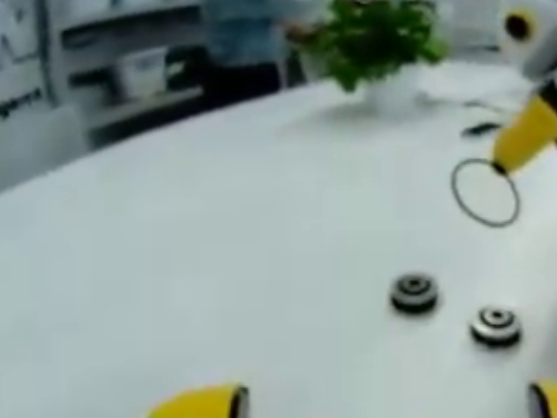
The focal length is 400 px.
Taking 720 millimeters as the threshold, is point column 412, row 292 beyond it from the camera? Answer: no
How far is point column 384, row 46 from me, looking through this camera? Answer: Estimated at 862 millimeters.
Find the depth of point column 182, row 86. Answer: Point column 182, row 86 sits about 2487 millimeters away.
Based on this photo, what's the distance between point column 367, row 111 and point column 235, row 270? Answer: That's roughly 734 millimeters.
distance camera point column 79, row 54 Answer: It's about 2352 millimeters away.
Estimate depth: point column 367, row 111. Answer: Roughly 1042 millimeters from the viewpoint.
